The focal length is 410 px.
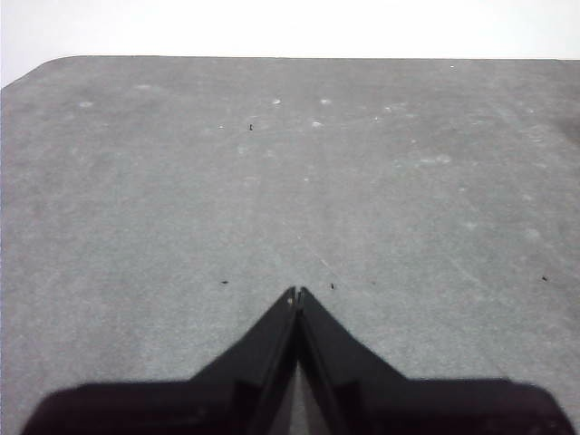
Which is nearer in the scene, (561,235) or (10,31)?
(561,235)

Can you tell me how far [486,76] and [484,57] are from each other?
0.11m

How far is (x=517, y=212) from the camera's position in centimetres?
34.9

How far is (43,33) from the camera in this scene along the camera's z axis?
674 millimetres

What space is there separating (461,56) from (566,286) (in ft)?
1.81

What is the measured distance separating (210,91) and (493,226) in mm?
409

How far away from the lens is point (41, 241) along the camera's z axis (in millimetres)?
308

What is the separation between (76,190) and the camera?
0.36 m

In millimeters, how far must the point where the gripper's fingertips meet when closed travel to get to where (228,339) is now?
124

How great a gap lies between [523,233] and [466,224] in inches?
1.67

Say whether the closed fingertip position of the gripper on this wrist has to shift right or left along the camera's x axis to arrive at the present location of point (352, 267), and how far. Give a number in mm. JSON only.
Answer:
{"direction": "right", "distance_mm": 39}

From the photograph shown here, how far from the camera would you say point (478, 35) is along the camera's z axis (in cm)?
69.3

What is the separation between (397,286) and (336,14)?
0.54m

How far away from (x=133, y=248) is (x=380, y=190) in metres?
0.21

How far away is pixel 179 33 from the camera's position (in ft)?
2.23

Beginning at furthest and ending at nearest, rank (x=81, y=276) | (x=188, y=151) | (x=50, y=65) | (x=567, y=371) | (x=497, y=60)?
(x=497, y=60) → (x=50, y=65) → (x=188, y=151) → (x=81, y=276) → (x=567, y=371)

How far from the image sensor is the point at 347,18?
67.3 centimetres

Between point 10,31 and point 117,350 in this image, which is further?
point 10,31

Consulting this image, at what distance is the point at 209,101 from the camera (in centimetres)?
54.0

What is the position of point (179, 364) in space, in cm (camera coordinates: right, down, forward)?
(-6.4, 8.1, 22.8)

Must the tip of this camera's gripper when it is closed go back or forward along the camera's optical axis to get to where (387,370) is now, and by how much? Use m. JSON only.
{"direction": "back", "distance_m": 0.050}

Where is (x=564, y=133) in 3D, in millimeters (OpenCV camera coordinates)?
(306, -97, 474)

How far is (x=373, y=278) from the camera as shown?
28.3 centimetres

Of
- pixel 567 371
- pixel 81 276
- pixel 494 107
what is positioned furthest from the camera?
pixel 494 107

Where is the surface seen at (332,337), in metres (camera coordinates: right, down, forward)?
(0.008, 0.028, 0.096)

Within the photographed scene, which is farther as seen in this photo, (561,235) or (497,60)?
(497,60)

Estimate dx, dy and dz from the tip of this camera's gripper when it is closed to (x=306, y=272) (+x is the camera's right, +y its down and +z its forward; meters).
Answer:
(0.007, 0.011, 0.155)
